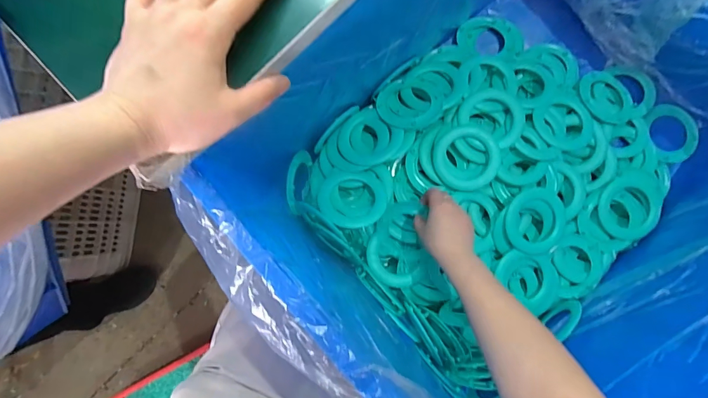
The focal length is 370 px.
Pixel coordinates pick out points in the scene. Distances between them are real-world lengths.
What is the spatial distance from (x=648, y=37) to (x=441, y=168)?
1.365ft

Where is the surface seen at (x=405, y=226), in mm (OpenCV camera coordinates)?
(82, 44, 590)

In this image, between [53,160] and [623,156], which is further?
[623,156]

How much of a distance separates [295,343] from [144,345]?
0.89 meters

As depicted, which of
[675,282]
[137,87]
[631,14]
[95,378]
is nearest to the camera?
[137,87]

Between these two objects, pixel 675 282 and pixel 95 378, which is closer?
pixel 675 282

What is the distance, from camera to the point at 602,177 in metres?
0.64

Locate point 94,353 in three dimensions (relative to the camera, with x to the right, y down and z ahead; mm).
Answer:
(-698, 417, 987)

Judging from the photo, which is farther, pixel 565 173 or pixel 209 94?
pixel 565 173

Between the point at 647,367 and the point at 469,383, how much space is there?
0.754 ft

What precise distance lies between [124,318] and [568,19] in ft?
4.16

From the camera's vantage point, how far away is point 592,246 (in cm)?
61.3

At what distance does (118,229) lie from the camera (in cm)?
94.5

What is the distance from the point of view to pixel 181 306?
98.1 centimetres

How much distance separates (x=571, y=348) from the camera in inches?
20.22

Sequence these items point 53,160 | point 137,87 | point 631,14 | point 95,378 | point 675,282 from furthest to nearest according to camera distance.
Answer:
point 95,378 > point 631,14 > point 675,282 > point 137,87 > point 53,160

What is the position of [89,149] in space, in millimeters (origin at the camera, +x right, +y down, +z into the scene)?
(-148, -28, 206)

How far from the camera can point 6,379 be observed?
3.193 ft

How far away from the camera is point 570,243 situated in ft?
2.03

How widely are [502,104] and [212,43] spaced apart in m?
0.52

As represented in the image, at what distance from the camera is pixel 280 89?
10.90 inches

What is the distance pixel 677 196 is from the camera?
2.064 ft

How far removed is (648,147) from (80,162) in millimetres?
805
